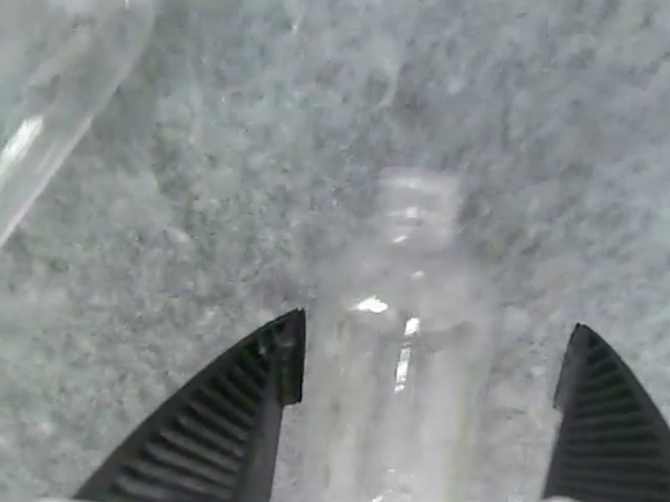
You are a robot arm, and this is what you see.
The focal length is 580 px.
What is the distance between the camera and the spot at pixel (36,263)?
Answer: The spot at pixel (36,263) sits 14.8cm from the camera.
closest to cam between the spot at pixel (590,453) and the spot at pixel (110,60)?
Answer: When the spot at pixel (590,453) and the spot at pixel (110,60) are compared by distance to the camera, the closer is the spot at pixel (590,453).
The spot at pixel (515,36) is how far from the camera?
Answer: The spot at pixel (515,36) is at a depth of 14.3cm.
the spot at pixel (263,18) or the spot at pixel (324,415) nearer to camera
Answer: Depth-wise, of the spot at pixel (263,18) and the spot at pixel (324,415), the nearer is the spot at pixel (263,18).
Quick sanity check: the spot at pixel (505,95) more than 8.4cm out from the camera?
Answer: Yes.
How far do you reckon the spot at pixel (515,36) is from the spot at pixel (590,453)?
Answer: The distance separating the spot at pixel (515,36) and the spot at pixel (590,453) is roughly 10.0cm.
